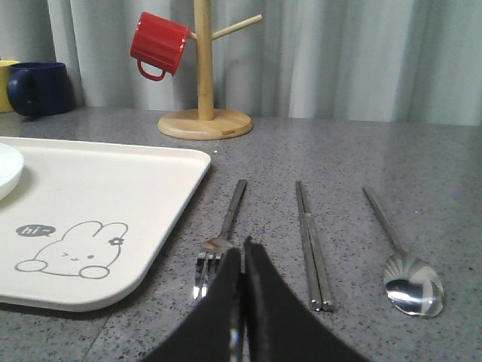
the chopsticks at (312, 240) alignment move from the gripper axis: 5 cm to the right; 8 cm down.
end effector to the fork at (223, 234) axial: 17 cm.
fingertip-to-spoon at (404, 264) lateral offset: 11 cm to the right.
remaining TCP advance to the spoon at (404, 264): 13 cm.
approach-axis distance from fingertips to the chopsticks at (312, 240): 16 cm.
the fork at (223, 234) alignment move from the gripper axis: 2 cm to the left; 8 cm down.
